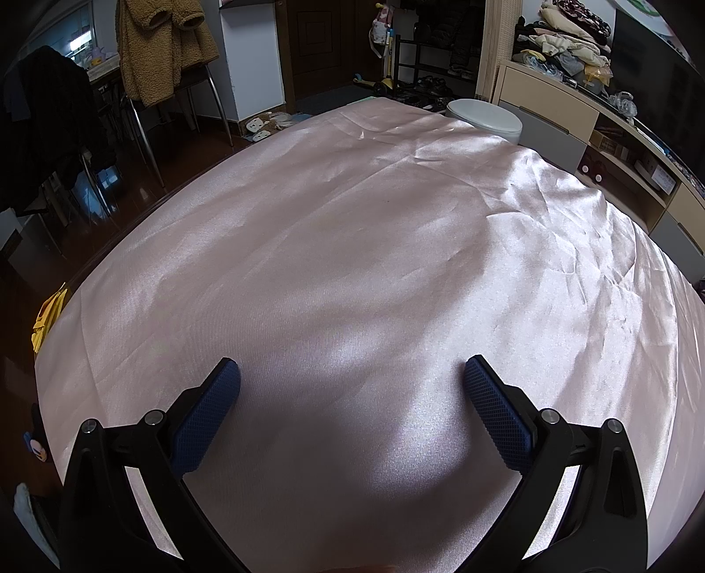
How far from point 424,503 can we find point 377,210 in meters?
0.166

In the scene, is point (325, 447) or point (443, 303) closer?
point (325, 447)

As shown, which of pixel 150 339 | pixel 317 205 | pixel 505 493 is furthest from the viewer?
pixel 317 205

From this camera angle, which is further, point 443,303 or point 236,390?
point 443,303

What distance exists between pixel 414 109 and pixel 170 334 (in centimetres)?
36.5

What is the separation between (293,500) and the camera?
0.267 ft

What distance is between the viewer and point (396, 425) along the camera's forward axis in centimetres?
9.9

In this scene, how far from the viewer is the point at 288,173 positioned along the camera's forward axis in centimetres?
20.0

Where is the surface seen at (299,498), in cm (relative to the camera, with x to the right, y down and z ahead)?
(-2.1, 8.5, 8.2)

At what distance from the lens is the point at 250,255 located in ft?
0.497

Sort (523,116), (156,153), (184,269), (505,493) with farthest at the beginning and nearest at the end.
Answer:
1. (156,153)
2. (523,116)
3. (184,269)
4. (505,493)

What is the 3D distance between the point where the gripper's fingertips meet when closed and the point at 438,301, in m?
0.051

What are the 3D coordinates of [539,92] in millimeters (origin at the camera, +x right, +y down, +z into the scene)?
(804, -830, 734)

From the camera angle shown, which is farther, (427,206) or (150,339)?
(427,206)

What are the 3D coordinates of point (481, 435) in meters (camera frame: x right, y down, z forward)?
(0.056, 0.065, 0.095)

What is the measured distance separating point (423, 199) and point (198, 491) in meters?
0.217

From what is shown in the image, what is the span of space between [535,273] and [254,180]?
0.707 ft

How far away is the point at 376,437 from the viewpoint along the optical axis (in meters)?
0.097

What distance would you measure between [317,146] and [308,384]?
0.207 meters

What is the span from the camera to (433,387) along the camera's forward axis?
109 millimetres

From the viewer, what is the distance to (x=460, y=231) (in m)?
0.163

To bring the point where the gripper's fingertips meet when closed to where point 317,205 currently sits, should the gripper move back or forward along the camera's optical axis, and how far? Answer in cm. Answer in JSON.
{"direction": "forward", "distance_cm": 4.7}

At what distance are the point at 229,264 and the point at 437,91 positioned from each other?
1738 millimetres

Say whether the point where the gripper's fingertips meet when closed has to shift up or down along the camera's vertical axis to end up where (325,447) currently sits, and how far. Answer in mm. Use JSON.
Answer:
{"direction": "down", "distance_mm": 30}

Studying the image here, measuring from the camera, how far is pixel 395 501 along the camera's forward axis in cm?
8.1

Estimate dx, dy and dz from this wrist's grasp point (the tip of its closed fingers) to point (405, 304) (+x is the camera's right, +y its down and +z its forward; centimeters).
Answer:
(2.6, -2.5, 0.2)

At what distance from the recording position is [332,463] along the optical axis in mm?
91
